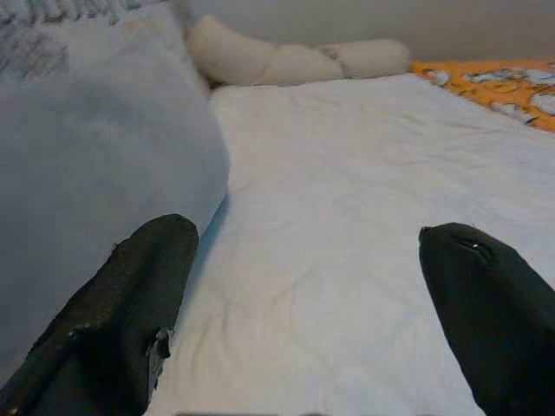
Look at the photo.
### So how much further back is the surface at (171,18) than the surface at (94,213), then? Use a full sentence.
The offset in depth of the surface at (171,18) relative to the surface at (94,213) is 59.3 centimetres.

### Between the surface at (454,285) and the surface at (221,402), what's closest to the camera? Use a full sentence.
When the surface at (454,285) and the surface at (221,402) are compared by distance to the camera, the closer is the surface at (454,285).

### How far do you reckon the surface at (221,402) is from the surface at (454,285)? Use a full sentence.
The distance separating the surface at (221,402) and the surface at (454,285) is roughly 26.0 centimetres.

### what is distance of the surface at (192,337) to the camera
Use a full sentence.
The range from the camera to the surface at (192,337) is 32.9 centimetres.

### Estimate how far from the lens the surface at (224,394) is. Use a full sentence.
In camera coordinates, the surface at (224,394) has a depth of 28.8 centimetres.

